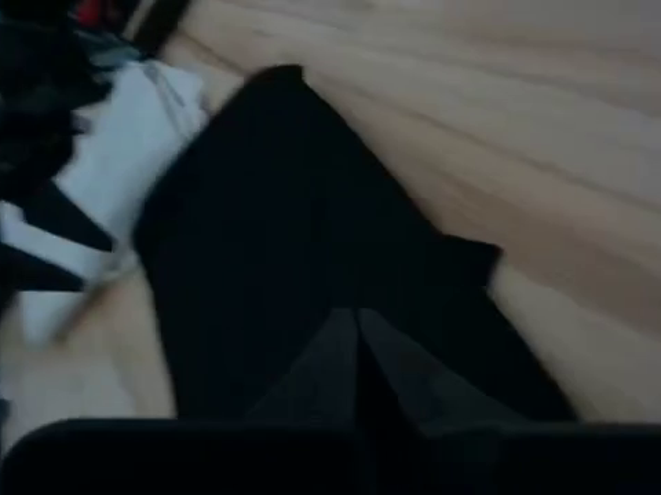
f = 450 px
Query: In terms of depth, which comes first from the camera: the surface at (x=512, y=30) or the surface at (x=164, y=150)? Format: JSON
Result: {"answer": "surface at (x=512, y=30)"}
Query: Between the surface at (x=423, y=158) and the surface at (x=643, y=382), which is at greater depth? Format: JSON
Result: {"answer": "surface at (x=423, y=158)"}
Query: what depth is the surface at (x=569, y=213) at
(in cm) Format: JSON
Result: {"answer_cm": 20.5}
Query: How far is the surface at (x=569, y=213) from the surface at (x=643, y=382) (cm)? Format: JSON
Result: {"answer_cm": 7.5}
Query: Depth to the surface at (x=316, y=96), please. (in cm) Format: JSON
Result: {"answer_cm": 33.3}
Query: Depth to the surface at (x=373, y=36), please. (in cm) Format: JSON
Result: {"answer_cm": 32.6}
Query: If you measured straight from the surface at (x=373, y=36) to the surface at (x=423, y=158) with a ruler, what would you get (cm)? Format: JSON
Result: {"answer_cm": 12.2}
